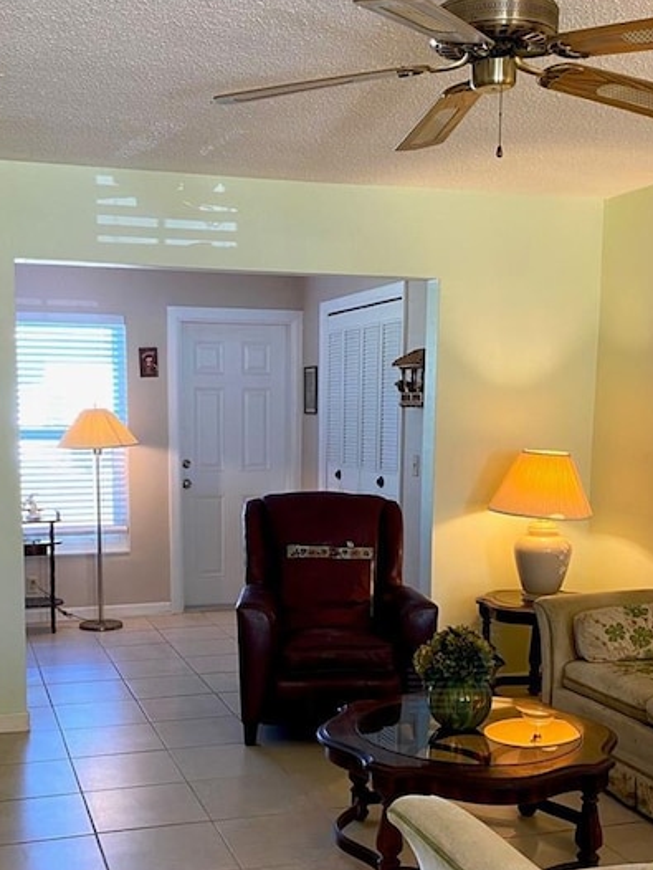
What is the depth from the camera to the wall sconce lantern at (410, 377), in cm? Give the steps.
Edge pixels: (414, 349), (414, 407)
Physical size across the view ≈ 31.3 cm
Apparent size = 407 - 349 = 58 px
Focal length ≈ 1040 px
Depth = focal length * physical size / apparent size = 1040 * 31.3 / 58 = 561.2 cm
